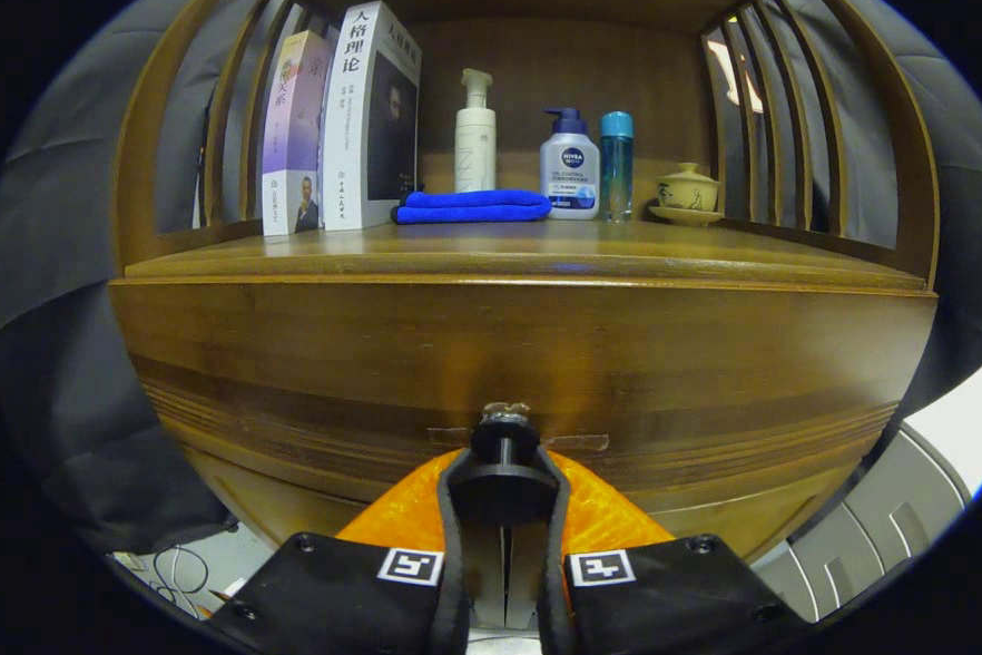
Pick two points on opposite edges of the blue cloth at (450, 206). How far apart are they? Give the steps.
Actual size ≈ 15.0 cm
Edge pixels: (397, 208), (549, 204)
Size in the image = √((549 − 397)² + (208 − 204)²) = 152 px
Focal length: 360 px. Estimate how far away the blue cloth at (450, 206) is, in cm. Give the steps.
Distance = focal length × actual size / size in the image = 360 × 15.0 / 152 = 35.5 cm
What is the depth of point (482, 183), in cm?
40.1
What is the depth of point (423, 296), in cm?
12.0
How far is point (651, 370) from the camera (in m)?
0.123
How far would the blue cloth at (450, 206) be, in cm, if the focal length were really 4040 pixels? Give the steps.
Distance = focal length × actual size / size in the image = 4040 × 15.0 / 152 = 398.7 cm
